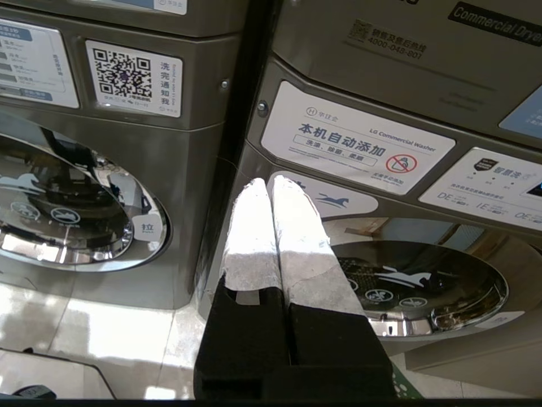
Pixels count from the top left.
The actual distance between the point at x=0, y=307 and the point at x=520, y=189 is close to 128.1 cm.
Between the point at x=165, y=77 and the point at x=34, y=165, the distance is 31.9 cm.
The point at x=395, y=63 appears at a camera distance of 32.6 cm.
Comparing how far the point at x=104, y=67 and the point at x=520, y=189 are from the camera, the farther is the point at x=520, y=189.
